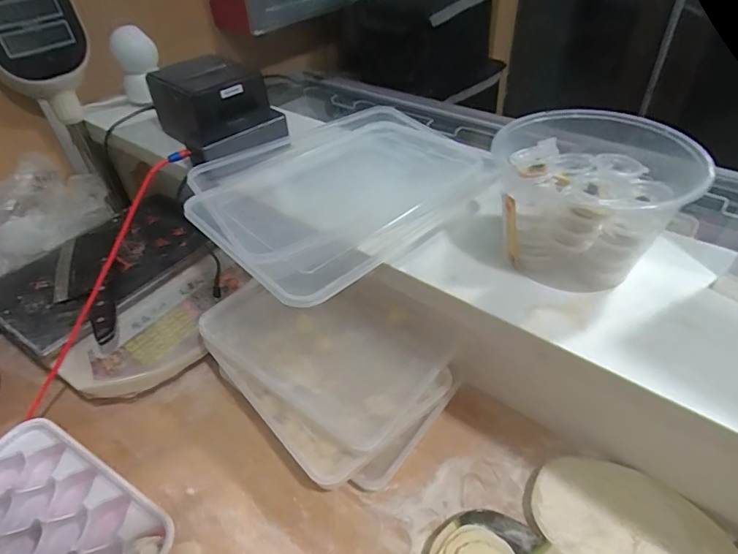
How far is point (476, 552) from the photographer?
0.471 m

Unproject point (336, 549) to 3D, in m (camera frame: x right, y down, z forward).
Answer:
(-0.035, 0.297, 0.504)

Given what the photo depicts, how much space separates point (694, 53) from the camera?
5.066 ft

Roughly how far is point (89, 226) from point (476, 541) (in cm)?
74.6

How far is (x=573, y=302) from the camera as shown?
0.409m

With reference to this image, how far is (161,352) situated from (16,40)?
0.487 meters

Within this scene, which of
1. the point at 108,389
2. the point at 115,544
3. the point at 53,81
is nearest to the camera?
the point at 115,544

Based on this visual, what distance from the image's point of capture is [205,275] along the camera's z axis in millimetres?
717

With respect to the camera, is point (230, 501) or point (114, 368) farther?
point (114, 368)

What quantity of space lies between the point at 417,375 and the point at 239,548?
274 millimetres

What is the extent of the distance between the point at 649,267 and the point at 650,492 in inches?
10.77

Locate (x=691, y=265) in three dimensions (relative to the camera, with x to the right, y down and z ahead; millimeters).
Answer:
(296, -10, 423)

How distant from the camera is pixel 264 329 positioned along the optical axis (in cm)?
62.4

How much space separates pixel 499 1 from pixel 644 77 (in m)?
0.634

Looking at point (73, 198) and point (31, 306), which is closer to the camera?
point (31, 306)

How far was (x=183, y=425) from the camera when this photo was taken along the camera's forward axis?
62.1 centimetres

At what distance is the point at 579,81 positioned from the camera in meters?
1.765

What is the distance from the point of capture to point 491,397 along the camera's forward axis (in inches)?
23.58

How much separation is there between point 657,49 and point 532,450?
1606 millimetres

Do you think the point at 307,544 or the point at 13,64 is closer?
the point at 307,544

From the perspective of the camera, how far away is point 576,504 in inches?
20.30

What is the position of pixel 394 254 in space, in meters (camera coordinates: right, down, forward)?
(0.025, -0.022, 0.457)

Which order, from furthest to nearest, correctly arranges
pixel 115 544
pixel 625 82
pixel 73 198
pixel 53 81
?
pixel 625 82 > pixel 73 198 > pixel 53 81 > pixel 115 544
